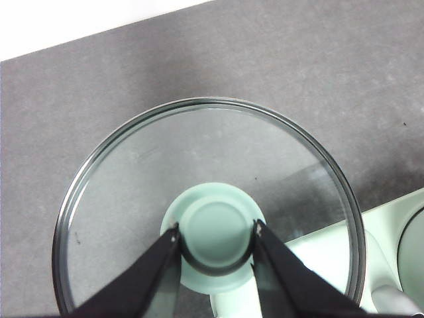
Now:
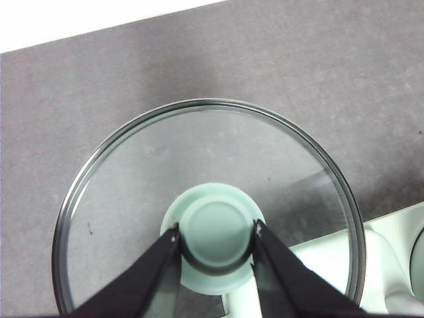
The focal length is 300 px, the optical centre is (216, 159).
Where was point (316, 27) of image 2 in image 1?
[296, 24]
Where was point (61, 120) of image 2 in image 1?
[45, 130]
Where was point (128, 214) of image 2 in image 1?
[115, 222]
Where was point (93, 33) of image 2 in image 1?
[73, 42]
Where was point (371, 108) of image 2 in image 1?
[354, 102]
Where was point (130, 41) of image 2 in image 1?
[111, 48]
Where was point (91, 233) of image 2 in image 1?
[79, 243]
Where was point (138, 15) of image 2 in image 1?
[117, 22]
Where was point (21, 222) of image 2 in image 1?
[9, 235]
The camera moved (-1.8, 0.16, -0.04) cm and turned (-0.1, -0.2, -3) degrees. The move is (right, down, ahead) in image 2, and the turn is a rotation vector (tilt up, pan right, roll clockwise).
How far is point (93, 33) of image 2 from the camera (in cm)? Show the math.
In image 1: (73, 42)
Lens distortion: small
With the camera's turn undone = (73, 42) rotated by (0.1, 0.2, 3) degrees = (81, 34)
Parallax in x = 81 - 93 = -12 px
Pixels from centre = 81 - 216 = -135 px
Depth = (focal length * move right - pixels from centre * move ahead) / parallax = (300 * (-1.8) - (-135) * (-0.04)) / (-12) = (-540 - 5.4) / (-12) = -545.4 / (-12) = 45.4 cm
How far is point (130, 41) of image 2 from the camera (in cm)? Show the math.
In image 1: (111, 48)
Lens distortion: small
With the camera's turn undone = (111, 48) rotated by (0.1, 0.2, 3) degrees = (118, 42)
Parallax in x = 118 - 130 = -12 px
Pixels from centre = 118 - 216 = -98 px
Depth = (focal length * move right - pixels from centre * move ahead) / parallax = (300 * (-1.8) - (-98) * (-0.04)) / (-12) = (-540 - 3.92) / (-12) = -543.92 / (-12) = 45.3 cm
